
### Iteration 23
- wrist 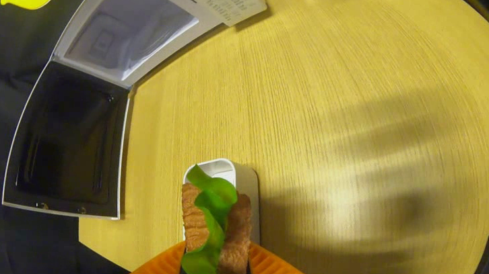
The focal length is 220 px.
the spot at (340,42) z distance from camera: 9 inches

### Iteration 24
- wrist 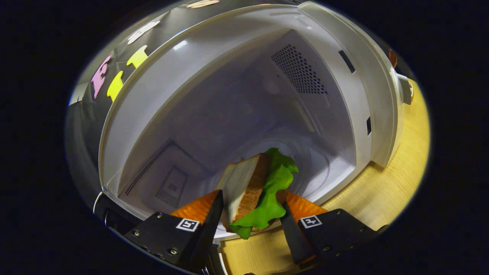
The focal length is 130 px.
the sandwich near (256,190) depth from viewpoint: 4 inches
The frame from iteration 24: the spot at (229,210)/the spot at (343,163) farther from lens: the spot at (343,163)

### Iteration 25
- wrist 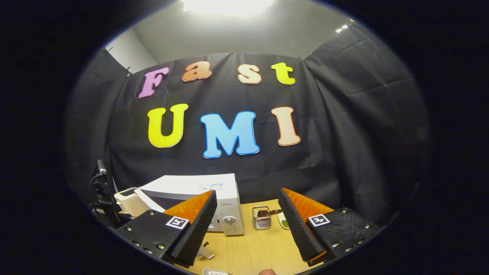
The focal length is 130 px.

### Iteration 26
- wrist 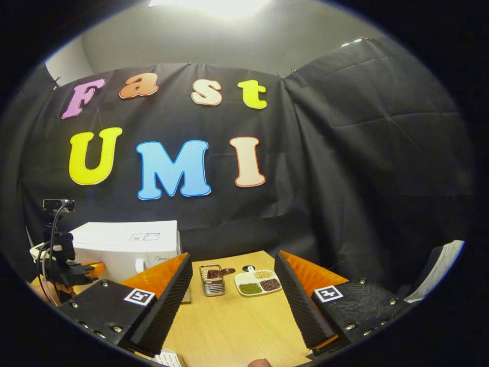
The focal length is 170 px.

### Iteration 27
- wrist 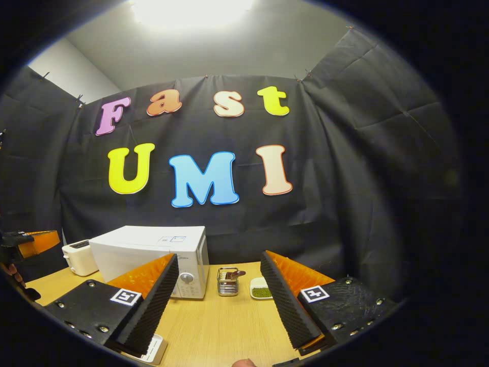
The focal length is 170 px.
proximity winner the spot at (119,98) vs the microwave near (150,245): the microwave near (150,245)
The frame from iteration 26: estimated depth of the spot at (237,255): 29 inches
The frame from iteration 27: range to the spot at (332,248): 31 inches
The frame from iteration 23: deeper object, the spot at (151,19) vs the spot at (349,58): the spot at (151,19)
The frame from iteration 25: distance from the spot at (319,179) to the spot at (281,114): 24 inches
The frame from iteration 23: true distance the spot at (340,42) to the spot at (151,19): 12 inches
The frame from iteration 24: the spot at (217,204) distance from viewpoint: 4 inches
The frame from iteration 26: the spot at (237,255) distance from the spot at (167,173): 22 inches
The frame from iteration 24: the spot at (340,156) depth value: 5 inches
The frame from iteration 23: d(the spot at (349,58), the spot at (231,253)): 10 inches
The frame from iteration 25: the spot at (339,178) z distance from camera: 27 inches
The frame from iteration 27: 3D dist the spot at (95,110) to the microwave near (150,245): 47 inches
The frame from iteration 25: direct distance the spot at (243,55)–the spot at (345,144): 46 inches
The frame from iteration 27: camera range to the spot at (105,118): 28 inches
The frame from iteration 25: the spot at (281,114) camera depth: 31 inches
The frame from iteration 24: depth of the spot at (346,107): 3 inches
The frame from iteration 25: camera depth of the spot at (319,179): 29 inches
